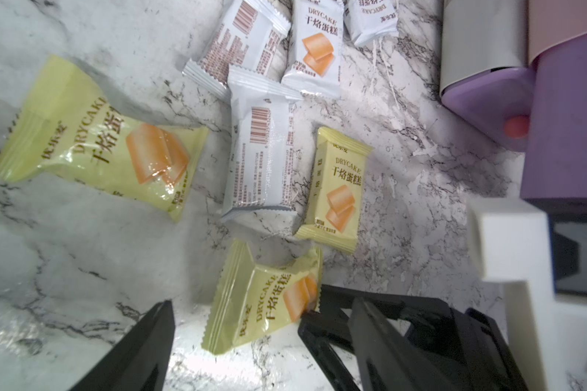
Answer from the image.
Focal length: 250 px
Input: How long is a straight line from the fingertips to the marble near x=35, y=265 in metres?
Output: Approximately 0.106m
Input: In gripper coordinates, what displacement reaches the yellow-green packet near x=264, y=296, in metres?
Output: 0.003m to the right, then 0.021m down, then 0.024m forward
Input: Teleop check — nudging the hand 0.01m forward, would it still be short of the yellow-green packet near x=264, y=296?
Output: Yes
